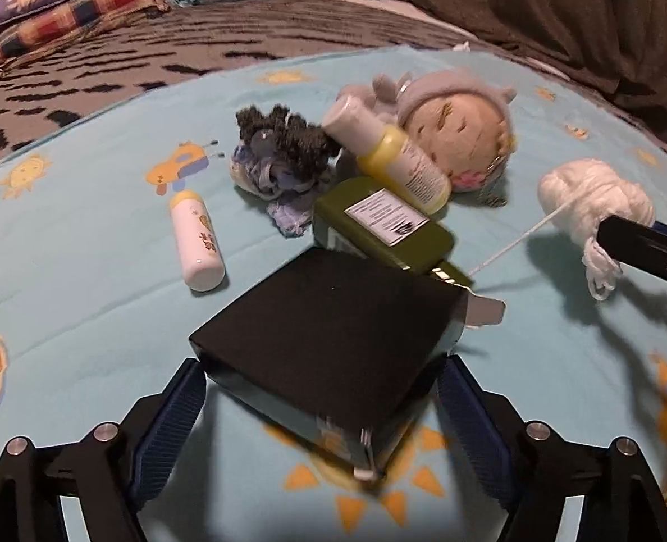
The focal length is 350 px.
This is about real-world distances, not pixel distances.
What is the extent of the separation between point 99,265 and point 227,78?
27.4 centimetres

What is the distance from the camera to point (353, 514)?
3.74 inches

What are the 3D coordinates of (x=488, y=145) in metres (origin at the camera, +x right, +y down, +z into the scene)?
(0.087, -0.070, 0.172)

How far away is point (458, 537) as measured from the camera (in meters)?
0.088

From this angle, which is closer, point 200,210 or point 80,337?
point 80,337

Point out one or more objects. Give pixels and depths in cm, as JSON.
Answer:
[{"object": "yellow bottle", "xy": [389, 155], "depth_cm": 16.5}, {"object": "blue sun-print sheet", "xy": [71, 303], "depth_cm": 13.9}, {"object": "owl plush", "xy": [458, 134], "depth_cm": 17.2}, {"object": "black box", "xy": [329, 335], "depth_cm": 10.7}, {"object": "green bottle", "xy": [378, 226], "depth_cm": 15.1}, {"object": "small white bottle", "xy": [195, 240], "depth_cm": 15.2}]

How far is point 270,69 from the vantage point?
35.3cm

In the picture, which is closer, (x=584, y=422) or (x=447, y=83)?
(x=584, y=422)

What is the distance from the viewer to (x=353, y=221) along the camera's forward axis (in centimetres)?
15.3

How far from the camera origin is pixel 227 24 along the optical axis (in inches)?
24.04

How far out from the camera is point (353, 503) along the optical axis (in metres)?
0.097

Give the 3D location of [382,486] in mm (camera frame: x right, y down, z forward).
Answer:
(17, 74, 102)

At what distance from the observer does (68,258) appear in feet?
0.519

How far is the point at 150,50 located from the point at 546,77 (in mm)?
799

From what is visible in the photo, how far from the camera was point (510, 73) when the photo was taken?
48.5cm

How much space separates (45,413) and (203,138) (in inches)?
8.60

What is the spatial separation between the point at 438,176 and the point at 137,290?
0.551 feet

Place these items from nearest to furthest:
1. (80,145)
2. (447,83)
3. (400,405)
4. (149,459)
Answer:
(149,459)
(400,405)
(447,83)
(80,145)
